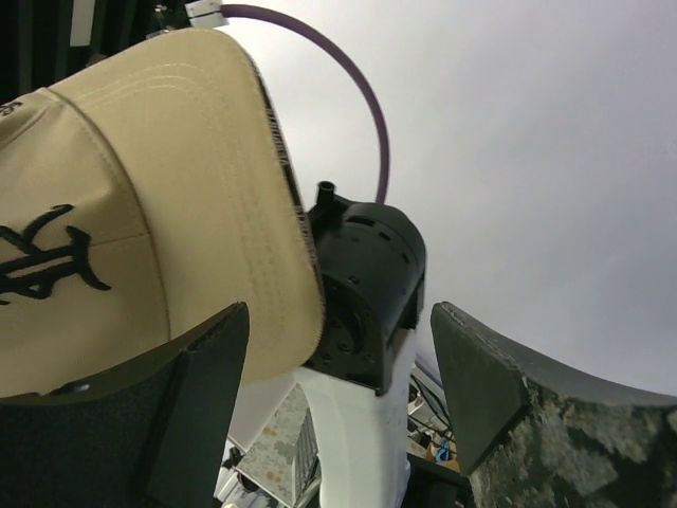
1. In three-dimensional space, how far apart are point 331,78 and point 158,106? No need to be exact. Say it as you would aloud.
Thirty-seven centimetres
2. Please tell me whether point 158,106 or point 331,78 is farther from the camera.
Point 331,78
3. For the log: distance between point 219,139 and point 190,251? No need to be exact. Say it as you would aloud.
Five centimetres
